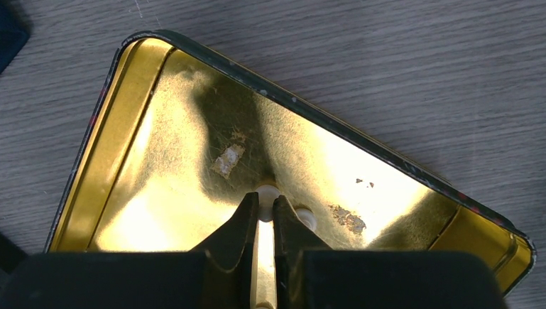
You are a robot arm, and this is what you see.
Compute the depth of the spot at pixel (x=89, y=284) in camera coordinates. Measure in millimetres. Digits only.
31
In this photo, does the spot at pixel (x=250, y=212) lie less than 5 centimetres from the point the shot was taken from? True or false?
false
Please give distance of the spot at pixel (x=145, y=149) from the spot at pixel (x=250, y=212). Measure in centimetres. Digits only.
7.6
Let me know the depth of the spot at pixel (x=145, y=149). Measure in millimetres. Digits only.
156
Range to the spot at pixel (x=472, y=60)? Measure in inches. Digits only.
5.9
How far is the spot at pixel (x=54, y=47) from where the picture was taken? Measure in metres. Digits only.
0.147
